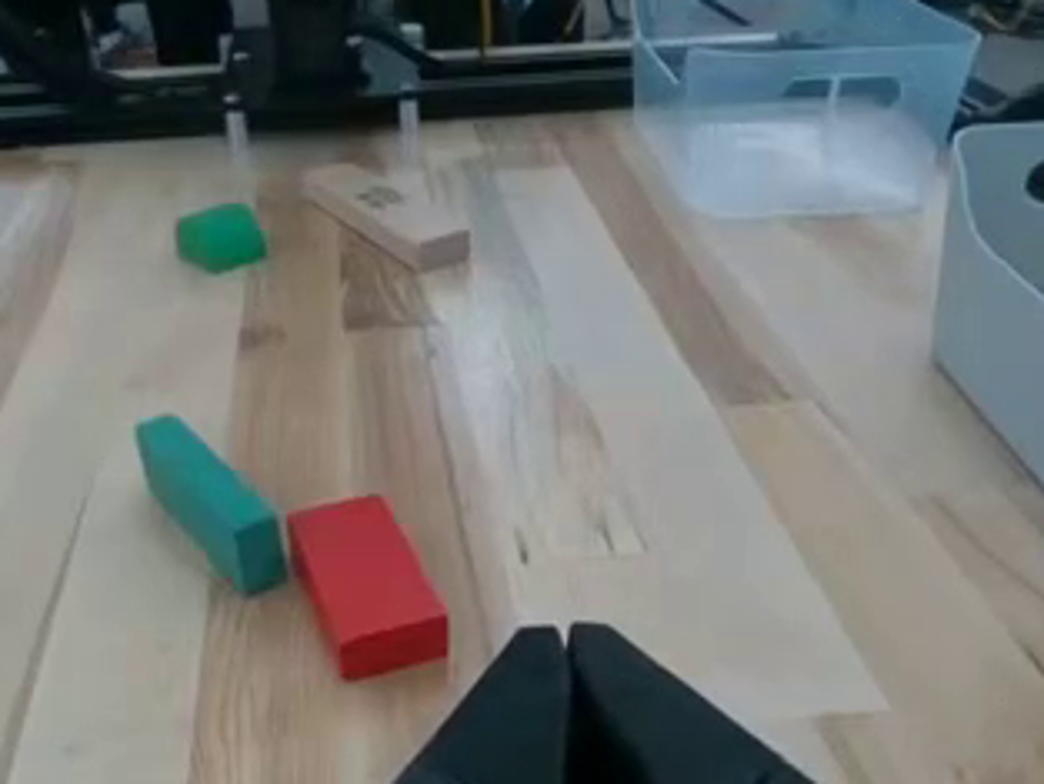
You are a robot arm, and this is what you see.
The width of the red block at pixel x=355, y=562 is 0.031 meters.
